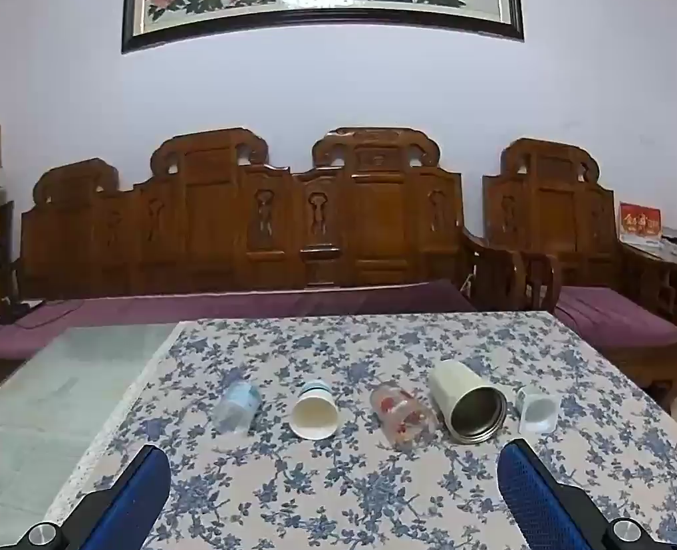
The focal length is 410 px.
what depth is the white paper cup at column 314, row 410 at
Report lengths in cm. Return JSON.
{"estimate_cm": 54.6}
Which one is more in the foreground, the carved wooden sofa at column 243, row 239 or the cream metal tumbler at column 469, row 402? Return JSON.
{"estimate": "cream metal tumbler"}
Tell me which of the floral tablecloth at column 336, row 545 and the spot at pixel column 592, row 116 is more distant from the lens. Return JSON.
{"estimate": "spot at pixel column 592, row 116"}
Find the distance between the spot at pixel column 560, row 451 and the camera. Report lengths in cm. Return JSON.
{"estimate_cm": 48.5}
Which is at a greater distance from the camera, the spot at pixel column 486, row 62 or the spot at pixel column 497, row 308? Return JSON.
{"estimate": "spot at pixel column 486, row 62"}
